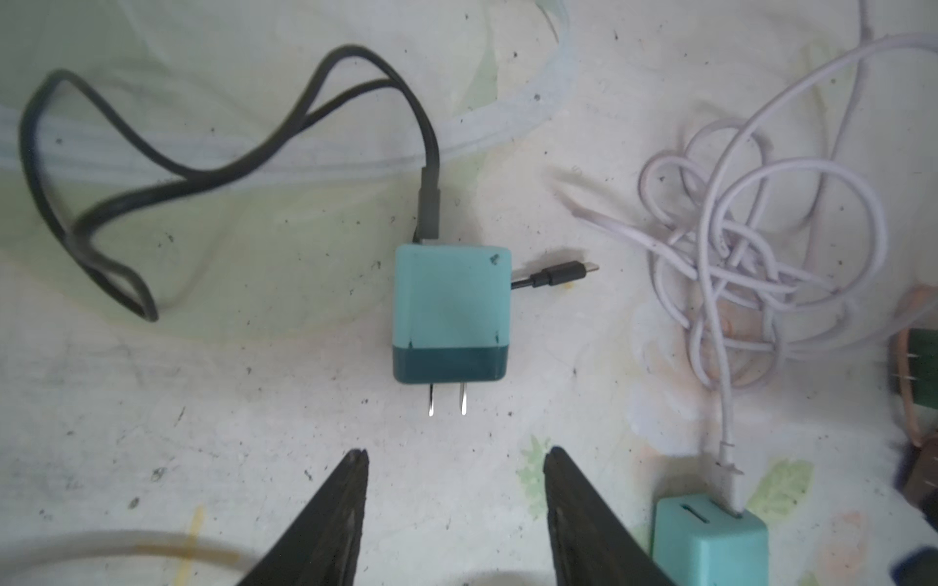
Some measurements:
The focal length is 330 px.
Could you estimate how far the teal plug located at (708, 546) is from the fingertips of the gripper in cm? A rough figure will do.
Answer:
The gap between the jaw tips and the teal plug located at (708, 546) is about 13cm.
